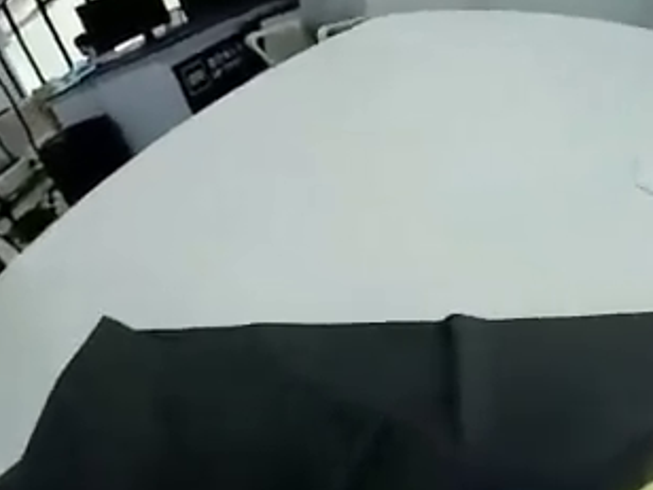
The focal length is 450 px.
(1) Which sits further from the lens, point (579, 255) or point (130, 115)?
Solution: point (130, 115)
(2) Does point (537, 43) or point (98, 177) sit farther from the camera?
Solution: The farther one is point (98, 177).
(3) From the viewpoint of this shot, is point (166, 189) under 0.6 meters away?
Solution: Yes
